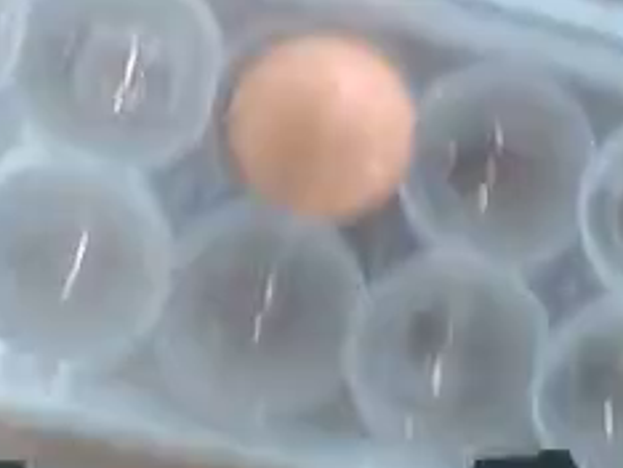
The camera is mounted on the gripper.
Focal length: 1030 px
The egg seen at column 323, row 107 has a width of 4.2 cm.
